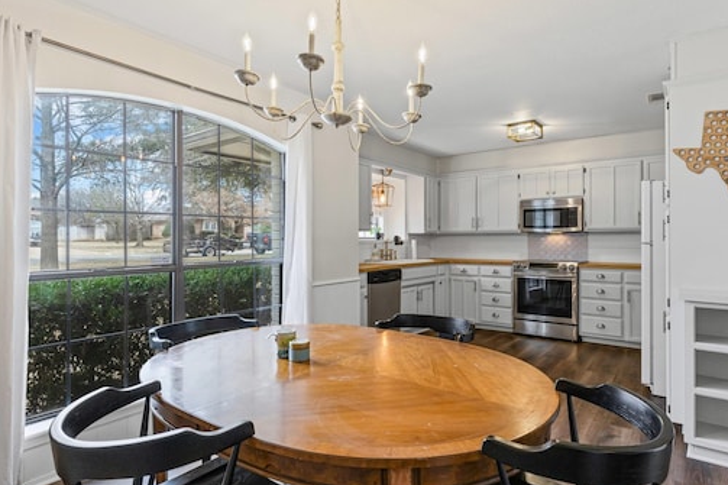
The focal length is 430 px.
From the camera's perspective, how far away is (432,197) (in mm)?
6159

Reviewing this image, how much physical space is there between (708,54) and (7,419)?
413 centimetres

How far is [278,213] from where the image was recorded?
144 inches

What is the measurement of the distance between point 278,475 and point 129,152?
228 cm

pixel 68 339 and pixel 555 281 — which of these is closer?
pixel 68 339

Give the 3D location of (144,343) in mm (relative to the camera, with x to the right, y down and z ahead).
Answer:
(-1376, 634, 2793)

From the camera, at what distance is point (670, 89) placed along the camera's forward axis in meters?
2.58

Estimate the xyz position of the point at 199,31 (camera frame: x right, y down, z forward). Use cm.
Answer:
(-97, -125, 256)

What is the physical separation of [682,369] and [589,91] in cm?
223

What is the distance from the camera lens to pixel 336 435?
1.12 m

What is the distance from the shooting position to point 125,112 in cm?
267

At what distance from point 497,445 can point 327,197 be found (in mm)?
2962

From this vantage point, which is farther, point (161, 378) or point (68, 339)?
point (68, 339)

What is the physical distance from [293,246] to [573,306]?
3420mm

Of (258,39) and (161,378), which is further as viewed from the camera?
(258,39)

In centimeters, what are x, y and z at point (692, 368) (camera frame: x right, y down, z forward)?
(187, 71, 238)

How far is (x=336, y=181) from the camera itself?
12.6 feet

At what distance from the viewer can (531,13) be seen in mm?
2262

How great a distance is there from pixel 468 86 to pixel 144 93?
2290mm

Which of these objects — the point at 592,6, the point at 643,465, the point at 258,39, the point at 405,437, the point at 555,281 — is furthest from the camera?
the point at 555,281

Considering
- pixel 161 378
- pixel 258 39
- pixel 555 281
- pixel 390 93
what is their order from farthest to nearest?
pixel 555 281, pixel 390 93, pixel 258 39, pixel 161 378

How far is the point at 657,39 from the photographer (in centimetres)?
253

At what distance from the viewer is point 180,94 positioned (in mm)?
2779
